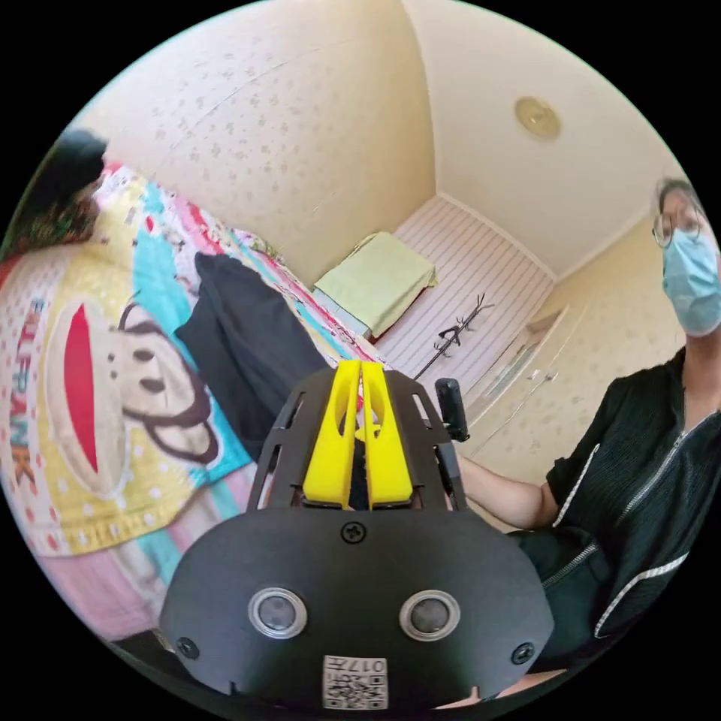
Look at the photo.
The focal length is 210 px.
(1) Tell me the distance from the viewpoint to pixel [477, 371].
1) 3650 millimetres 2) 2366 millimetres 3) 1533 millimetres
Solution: 2
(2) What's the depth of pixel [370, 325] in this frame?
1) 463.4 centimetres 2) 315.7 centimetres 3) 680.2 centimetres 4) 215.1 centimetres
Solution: 4
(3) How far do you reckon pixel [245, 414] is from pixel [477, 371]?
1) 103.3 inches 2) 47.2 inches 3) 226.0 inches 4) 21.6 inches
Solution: 1
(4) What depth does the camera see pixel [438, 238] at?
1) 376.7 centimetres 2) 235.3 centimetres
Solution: 2
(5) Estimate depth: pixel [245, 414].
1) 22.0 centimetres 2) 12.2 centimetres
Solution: 1
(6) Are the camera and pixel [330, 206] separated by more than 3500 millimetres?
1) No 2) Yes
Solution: 1
